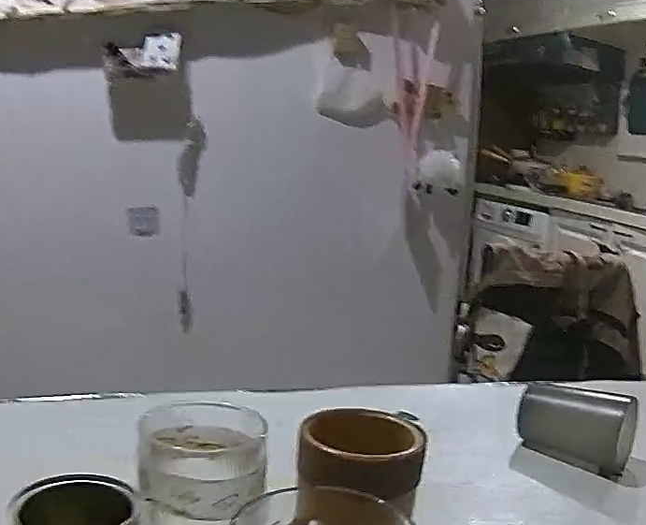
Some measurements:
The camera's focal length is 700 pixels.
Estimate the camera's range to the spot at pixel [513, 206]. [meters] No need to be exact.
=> approximately 3.2m
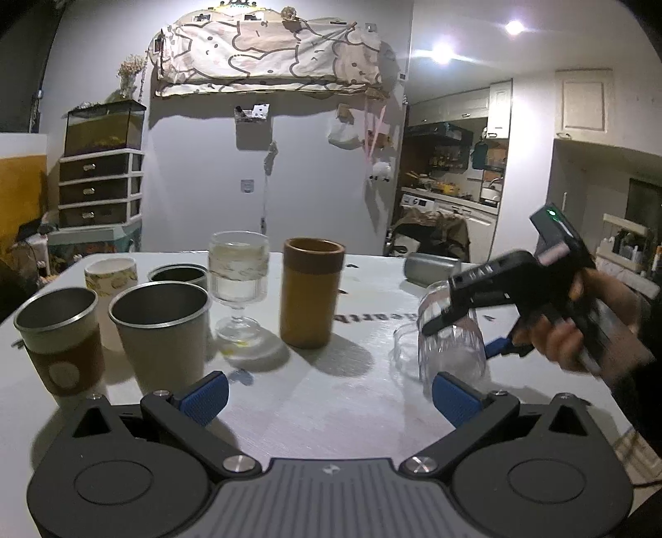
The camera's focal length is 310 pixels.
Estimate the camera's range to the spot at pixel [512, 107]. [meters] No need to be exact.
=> approximately 1.6m
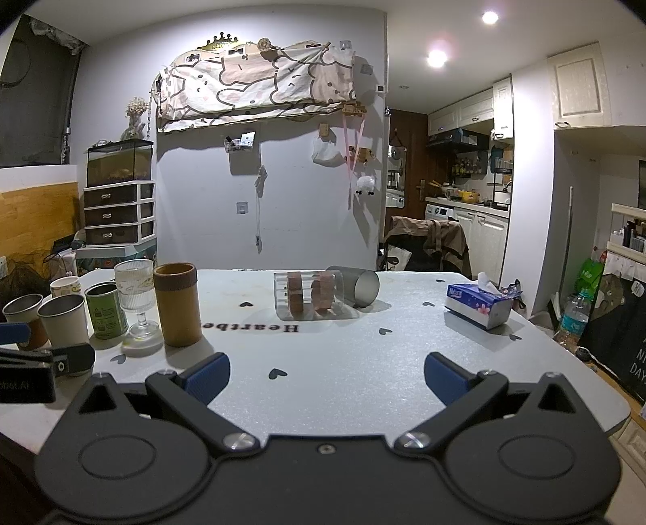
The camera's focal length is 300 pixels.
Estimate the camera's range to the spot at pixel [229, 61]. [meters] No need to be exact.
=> approximately 1.1m
